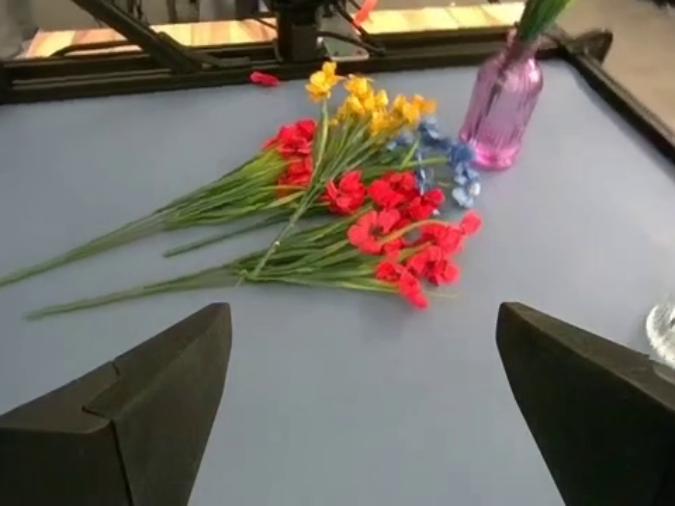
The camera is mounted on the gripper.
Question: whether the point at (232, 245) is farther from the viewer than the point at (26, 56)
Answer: Nope

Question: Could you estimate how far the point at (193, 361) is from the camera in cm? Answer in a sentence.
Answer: The depth of the point at (193, 361) is 8.1 cm.

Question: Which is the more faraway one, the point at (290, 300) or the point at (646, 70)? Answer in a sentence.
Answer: Comparing the point at (646, 70) and the point at (290, 300), the more distant object is the point at (646, 70).

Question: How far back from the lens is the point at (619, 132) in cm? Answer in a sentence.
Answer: Seen from the camera, the point at (619, 132) lies at a depth of 53.0 cm.

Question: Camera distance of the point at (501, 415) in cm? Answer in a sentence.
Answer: Along the camera's viewing axis, the point at (501, 415) is 31.1 cm out.

